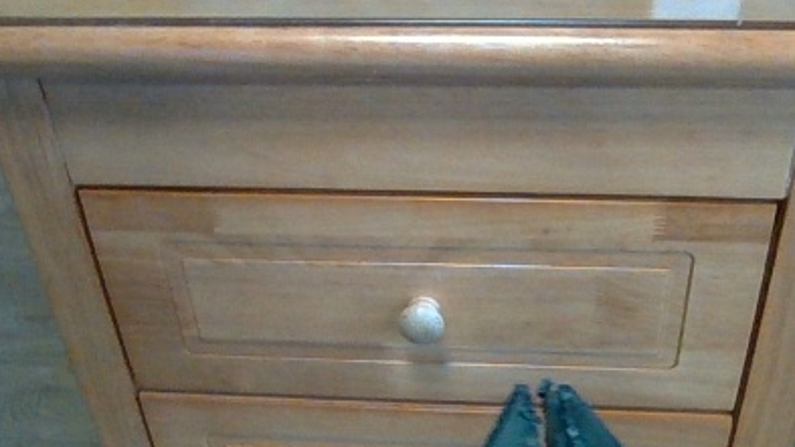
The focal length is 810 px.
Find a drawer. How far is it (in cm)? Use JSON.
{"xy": [243, 294], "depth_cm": 45.7}
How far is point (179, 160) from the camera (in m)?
0.414
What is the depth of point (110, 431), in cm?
52.6
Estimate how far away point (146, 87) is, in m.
0.392
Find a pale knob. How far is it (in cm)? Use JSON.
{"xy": [419, 320], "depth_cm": 43.8}
